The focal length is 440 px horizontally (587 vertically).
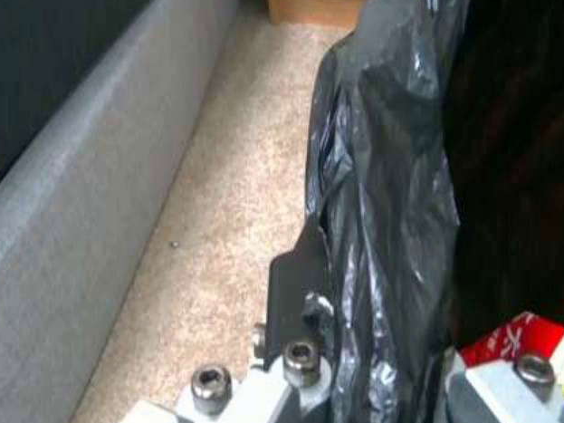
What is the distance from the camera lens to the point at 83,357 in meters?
0.472

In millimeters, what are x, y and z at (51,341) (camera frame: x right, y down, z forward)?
(-226, 96, 420)

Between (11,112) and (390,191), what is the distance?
38.8cm

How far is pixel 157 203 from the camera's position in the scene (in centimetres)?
60.2

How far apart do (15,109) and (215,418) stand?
15.01 inches

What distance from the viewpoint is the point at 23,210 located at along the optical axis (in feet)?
1.250

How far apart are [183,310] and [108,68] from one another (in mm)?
217

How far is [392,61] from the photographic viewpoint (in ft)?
0.368

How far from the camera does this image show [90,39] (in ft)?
1.488

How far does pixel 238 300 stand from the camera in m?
0.504

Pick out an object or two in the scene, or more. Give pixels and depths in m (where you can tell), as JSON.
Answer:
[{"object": "crinkly black bag", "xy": [397, 195], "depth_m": 0.105}, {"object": "red-white packet", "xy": [520, 341]}]

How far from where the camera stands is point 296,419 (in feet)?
0.301

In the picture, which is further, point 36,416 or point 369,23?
point 36,416

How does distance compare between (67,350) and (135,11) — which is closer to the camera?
(67,350)

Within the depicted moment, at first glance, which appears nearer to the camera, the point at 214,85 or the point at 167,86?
the point at 167,86

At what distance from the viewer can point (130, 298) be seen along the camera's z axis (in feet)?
1.777

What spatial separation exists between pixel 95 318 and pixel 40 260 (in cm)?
10.5

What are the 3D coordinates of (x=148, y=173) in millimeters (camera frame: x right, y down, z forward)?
(-172, -36, 566)
